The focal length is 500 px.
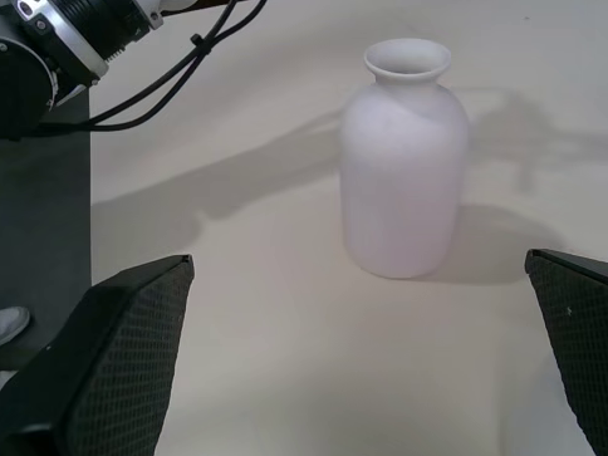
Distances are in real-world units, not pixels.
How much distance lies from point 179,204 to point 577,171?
0.324 meters

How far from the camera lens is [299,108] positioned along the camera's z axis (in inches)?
19.44

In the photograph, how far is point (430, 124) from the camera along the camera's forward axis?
25.9cm

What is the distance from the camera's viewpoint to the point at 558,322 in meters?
0.090

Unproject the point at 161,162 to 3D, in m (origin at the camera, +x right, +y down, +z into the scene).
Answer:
(-0.126, -0.058, 0.443)

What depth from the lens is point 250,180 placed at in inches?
16.40

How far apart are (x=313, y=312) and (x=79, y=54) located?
0.210 meters

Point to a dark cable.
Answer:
(199, 58)

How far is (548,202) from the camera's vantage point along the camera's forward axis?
37.1cm

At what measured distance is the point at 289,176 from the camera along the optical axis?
16.43 inches

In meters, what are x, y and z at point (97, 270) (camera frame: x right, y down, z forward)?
(-0.145, 0.030, 0.352)

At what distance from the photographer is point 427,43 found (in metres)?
0.270

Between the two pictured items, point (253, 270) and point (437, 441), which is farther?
point (253, 270)

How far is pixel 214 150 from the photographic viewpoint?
0.452 m

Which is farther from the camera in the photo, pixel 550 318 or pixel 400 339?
pixel 400 339

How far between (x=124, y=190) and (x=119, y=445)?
1.241ft

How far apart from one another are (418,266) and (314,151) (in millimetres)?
165

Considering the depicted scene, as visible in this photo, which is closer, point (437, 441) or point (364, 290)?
point (437, 441)
